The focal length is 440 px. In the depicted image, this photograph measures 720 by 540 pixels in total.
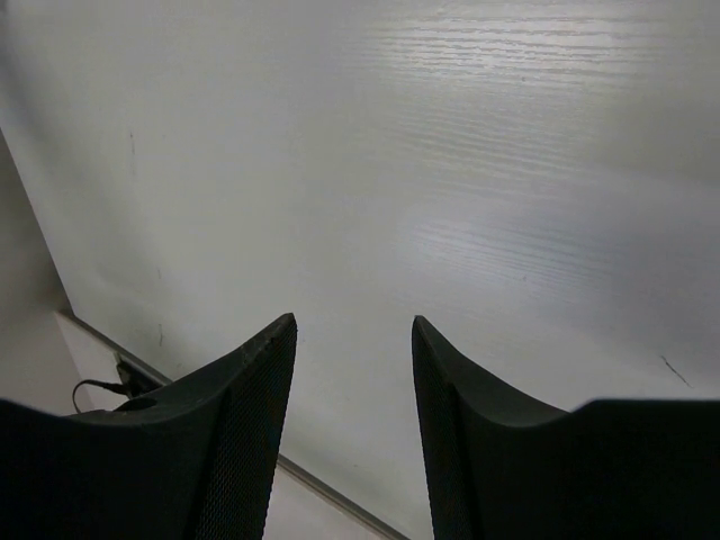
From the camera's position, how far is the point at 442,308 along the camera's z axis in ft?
0.818

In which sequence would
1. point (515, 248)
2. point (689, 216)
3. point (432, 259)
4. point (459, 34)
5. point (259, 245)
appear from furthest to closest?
1. point (259, 245)
2. point (432, 259)
3. point (515, 248)
4. point (459, 34)
5. point (689, 216)

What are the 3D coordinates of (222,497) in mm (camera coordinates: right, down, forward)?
(-26, 41, 77)

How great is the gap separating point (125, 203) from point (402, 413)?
1.077 feet

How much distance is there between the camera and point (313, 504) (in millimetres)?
429

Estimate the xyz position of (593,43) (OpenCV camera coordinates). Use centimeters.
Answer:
(8.2, -8.2, 15.9)

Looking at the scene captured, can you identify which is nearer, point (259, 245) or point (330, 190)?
point (330, 190)

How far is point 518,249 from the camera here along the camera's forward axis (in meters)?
0.209

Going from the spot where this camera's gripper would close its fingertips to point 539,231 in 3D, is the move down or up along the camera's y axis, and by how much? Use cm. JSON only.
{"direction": "up", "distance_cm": 3.5}

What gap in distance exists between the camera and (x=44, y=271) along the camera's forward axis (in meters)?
0.688

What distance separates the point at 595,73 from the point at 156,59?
28.7 cm

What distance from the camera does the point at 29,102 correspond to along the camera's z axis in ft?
1.519

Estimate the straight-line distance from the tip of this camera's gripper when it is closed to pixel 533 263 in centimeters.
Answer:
10.3

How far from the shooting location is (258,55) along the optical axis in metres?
0.254

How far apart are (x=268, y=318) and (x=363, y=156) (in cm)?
17.6

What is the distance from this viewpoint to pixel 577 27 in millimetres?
160

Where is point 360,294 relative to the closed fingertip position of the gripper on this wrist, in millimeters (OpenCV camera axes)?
(0, -2, 134)

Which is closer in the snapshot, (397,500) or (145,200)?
(397,500)

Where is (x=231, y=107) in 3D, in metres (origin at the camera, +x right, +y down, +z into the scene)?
(-0.090, -0.103, 0.284)

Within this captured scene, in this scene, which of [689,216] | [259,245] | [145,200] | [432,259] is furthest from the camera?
[145,200]

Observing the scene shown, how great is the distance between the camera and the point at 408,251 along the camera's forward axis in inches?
9.73

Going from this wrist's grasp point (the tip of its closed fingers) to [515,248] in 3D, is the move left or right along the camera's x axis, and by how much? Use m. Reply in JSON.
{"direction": "right", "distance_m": 0.075}

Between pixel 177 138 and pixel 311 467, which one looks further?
pixel 311 467

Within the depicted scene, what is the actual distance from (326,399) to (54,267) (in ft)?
1.940

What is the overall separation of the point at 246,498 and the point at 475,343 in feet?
0.578

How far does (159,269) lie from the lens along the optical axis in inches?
17.28

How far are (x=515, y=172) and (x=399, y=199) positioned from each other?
64mm
